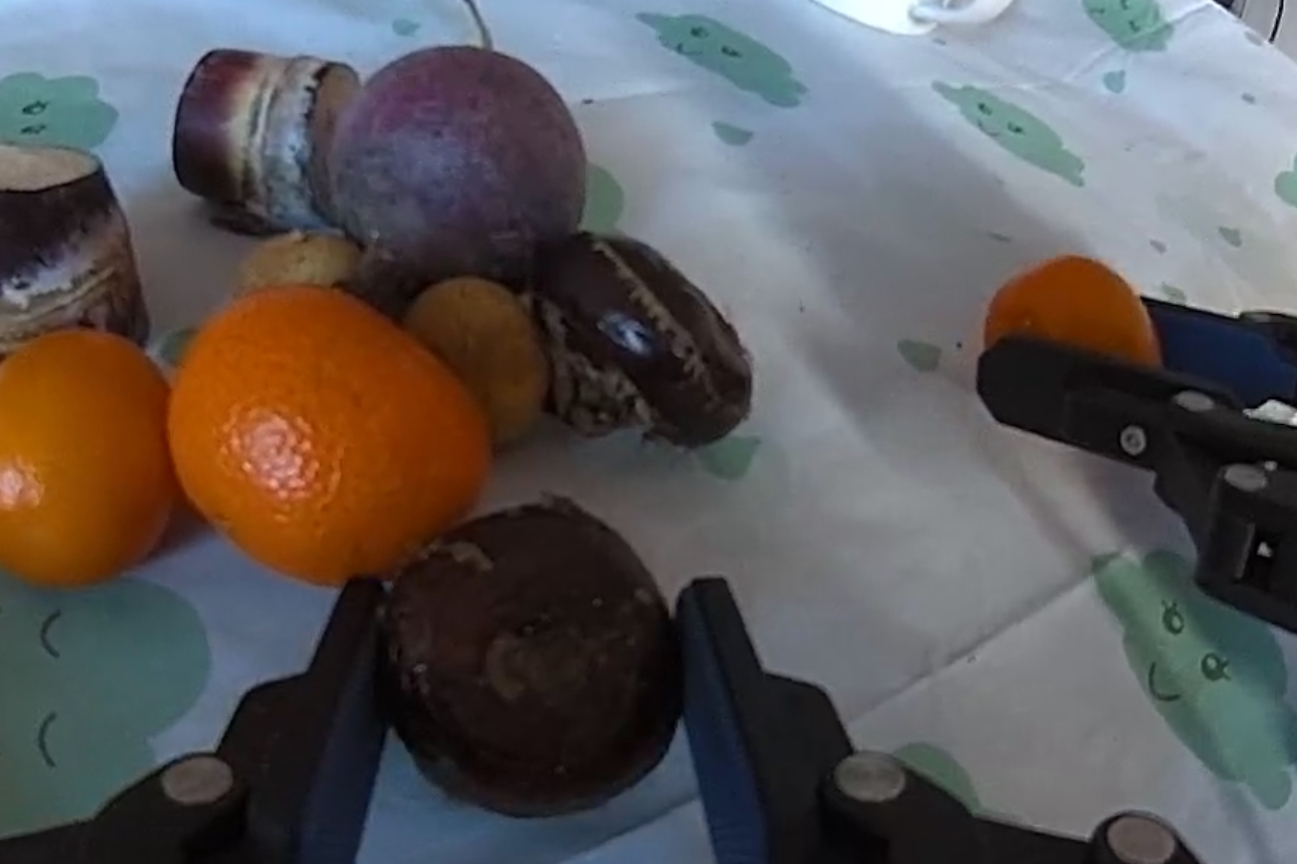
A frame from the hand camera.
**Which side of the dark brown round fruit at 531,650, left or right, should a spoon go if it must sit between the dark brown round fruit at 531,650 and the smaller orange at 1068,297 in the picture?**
Right.

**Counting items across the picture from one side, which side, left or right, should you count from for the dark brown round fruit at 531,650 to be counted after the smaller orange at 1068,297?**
Right.

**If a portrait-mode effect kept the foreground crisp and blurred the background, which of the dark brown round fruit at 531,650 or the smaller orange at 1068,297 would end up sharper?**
The dark brown round fruit.

